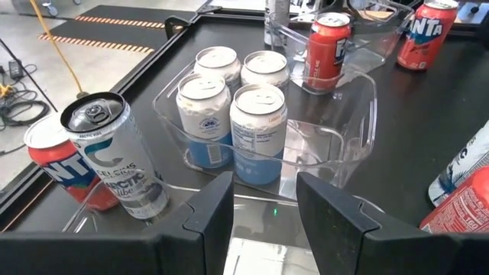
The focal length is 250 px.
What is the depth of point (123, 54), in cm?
235.4
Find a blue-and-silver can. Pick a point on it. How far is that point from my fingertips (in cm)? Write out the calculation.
Where the fingertips would meet: pixel (269, 183), depth ≈ 11.0 cm
Blue-and-silver can: pixel (258, 107), depth ≈ 26.3 cm
Ahead = object depth - fingertip depth = 26.3 - 11.0 = 15.3 cm
Right of the fingertips ≈ 0.3 cm
Down from the fingertips ≈ -5.3 cm
Straight-line distance = √(ahead² + right² + down²) = √(15.3² + 0.3² + (-5.3)²) = 16.2 cm
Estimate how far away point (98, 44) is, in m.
2.528
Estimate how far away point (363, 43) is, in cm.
56.0
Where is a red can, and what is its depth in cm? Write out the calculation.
Position in the image: (435, 15)
Opposite edges: (411, 25), (443, 41)
Size in the image = √((443 - 411)² + (41 - 25)²) = 36 px
True size ≈ 6.7 cm
Distance = focal length · true size / size in the image = 250 · 6.7 / 36 = 46.5 cm
